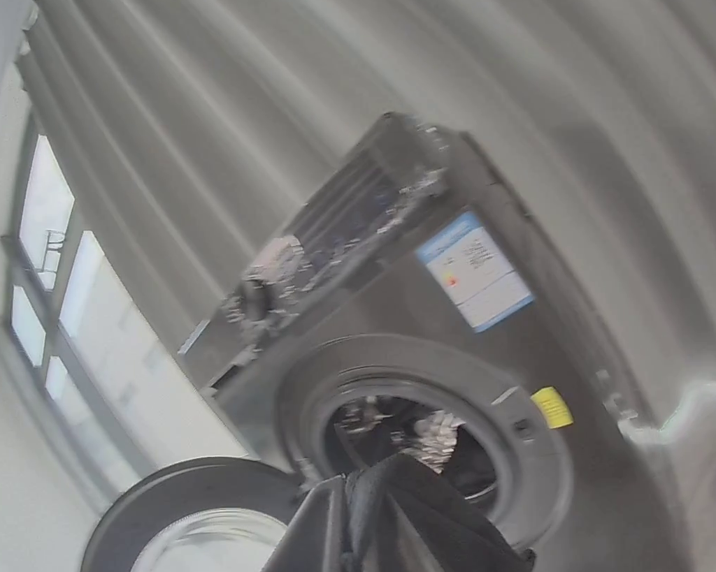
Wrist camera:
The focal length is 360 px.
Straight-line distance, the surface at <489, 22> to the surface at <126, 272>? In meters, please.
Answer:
roughly 1.380 m
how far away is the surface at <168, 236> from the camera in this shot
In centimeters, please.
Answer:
About 112.9 cm.
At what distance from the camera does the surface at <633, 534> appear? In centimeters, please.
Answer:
Its depth is about 35.4 cm.
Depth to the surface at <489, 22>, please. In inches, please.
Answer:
Approximately 23.7 in.
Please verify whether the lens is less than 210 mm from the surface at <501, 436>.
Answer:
no
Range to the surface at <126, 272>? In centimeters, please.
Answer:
About 123.0 cm.
